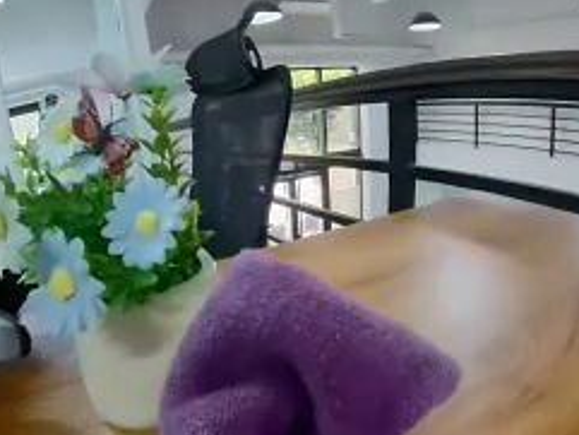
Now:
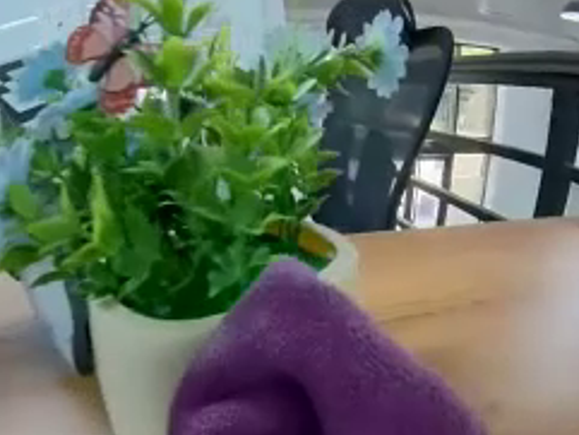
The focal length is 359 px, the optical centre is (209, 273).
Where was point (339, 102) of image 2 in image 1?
[205, 140]
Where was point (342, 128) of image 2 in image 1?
[211, 163]
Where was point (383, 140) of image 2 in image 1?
[244, 170]
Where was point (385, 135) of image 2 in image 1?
[246, 166]
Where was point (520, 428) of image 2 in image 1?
hidden
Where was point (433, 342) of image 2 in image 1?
hidden
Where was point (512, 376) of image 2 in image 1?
hidden
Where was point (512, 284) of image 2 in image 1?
[338, 278]
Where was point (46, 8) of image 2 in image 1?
out of view
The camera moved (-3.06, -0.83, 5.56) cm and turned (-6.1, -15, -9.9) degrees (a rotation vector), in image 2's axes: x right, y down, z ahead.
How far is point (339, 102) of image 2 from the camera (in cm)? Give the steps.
In image 1: (205, 140)
Lens distortion: too large to triangulate
Depth ≈ 92.6 cm
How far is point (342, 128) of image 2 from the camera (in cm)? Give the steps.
In image 1: (211, 163)
Lens distortion: too large to triangulate
Depth ≈ 92.4 cm
